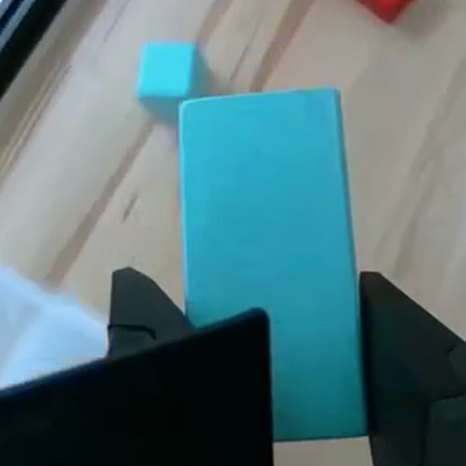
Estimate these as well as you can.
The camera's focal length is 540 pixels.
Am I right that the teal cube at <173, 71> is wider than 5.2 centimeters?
No

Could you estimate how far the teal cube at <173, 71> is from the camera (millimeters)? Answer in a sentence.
Looking through the camera, the teal cube at <173, 71> is about 267 millimeters away.

